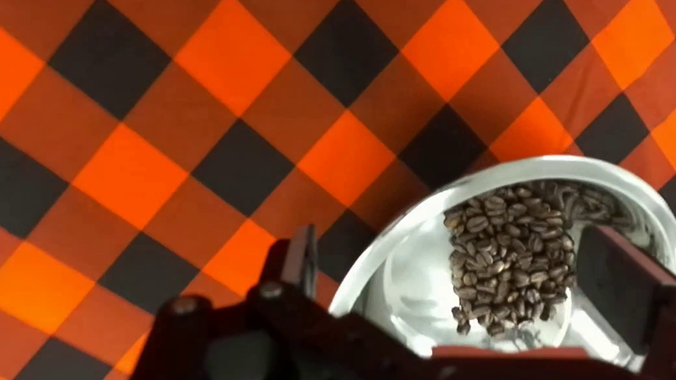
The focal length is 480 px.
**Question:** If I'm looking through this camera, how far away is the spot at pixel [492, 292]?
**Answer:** About 30.8 centimetres from the camera.

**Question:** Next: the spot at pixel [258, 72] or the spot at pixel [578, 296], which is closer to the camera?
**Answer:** The spot at pixel [258, 72] is in front.

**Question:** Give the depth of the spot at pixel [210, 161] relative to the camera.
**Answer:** Its depth is about 25.7 centimetres.

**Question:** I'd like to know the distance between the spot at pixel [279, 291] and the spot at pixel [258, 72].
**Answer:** That's roughly 15.7 centimetres.

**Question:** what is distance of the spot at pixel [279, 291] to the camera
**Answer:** About 11.3 centimetres.

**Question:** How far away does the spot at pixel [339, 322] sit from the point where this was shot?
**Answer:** Looks like 9.8 centimetres.

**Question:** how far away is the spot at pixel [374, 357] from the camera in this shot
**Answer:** It's about 8.7 centimetres away.

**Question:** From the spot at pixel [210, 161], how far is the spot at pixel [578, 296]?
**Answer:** Straight line: 24.9 centimetres.

